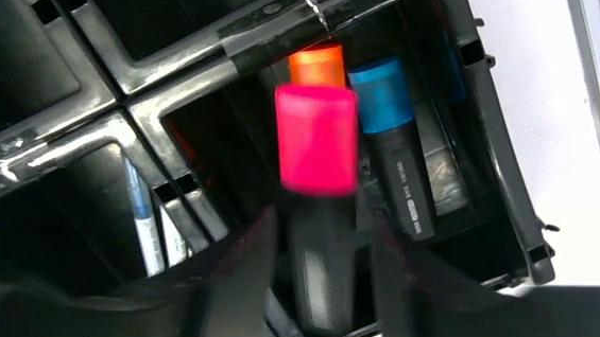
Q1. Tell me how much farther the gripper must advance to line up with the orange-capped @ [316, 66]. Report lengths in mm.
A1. 72

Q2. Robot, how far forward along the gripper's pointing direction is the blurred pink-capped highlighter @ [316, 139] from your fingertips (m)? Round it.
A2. 0.03

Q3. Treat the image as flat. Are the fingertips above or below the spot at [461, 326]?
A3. above

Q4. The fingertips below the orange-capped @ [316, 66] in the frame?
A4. yes

